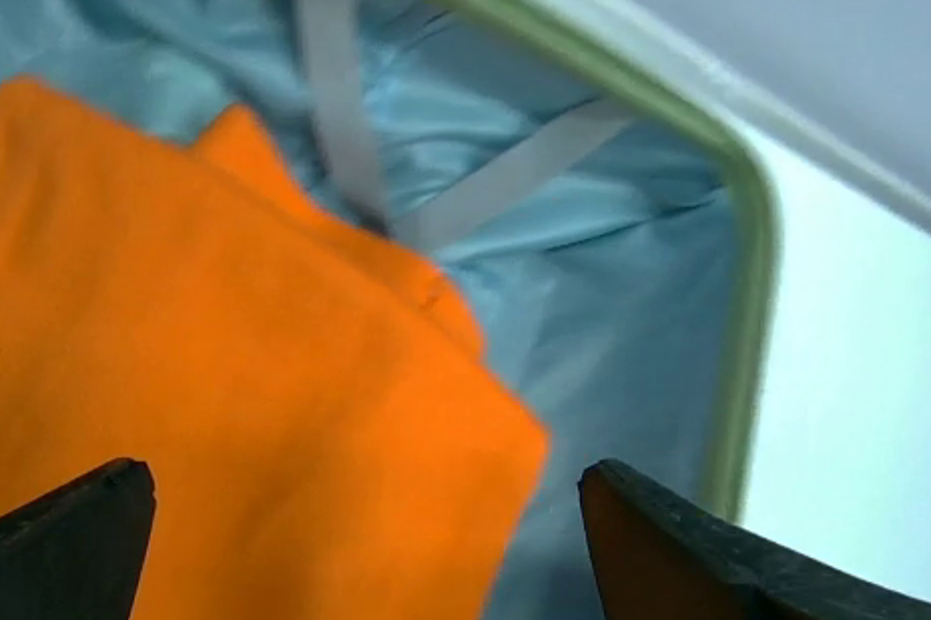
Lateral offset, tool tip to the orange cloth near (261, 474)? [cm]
Close to 4.6 cm left.
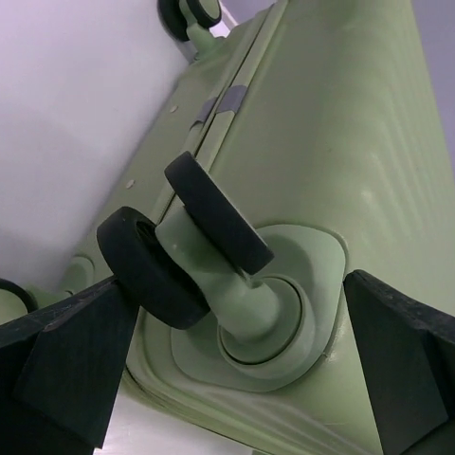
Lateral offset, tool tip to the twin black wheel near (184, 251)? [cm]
Close to 2.0 cm left.
